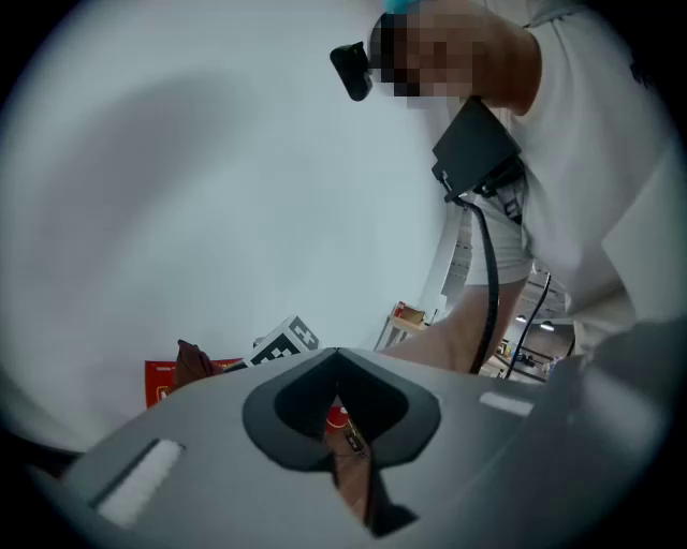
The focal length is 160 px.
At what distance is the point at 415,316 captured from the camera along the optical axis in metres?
1.169
